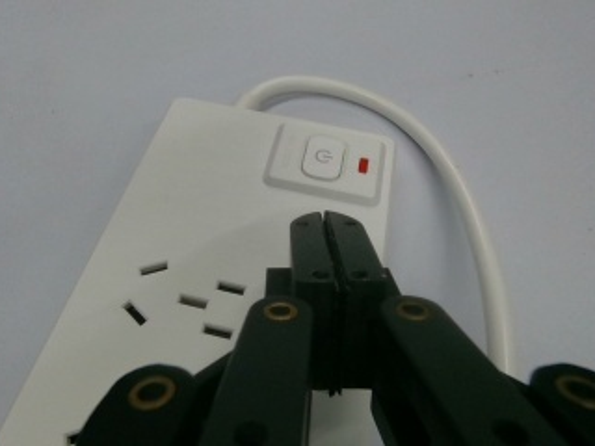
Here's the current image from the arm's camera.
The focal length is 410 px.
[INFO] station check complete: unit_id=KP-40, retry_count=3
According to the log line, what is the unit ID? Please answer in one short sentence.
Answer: The unit ID is KP-40.
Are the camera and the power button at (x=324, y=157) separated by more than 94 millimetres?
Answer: yes
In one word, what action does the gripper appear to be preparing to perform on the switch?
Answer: Pressing
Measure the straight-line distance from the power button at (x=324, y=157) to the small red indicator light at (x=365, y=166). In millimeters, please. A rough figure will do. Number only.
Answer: 14
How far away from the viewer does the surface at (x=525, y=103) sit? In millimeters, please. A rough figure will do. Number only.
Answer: 199
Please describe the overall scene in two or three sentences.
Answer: A white power strip with several socket slots lies on a plain, pale surface, and its white cable curves around to the right. At its upper end are a button with a power symbol and a small red rectangle. A dark gripper with brass-coloured rings at its joints extends over the strip from the bottom of the view.
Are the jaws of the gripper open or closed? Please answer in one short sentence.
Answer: The jaws of the gripper are closed.
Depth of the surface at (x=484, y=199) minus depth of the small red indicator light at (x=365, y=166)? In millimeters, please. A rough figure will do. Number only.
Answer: 29
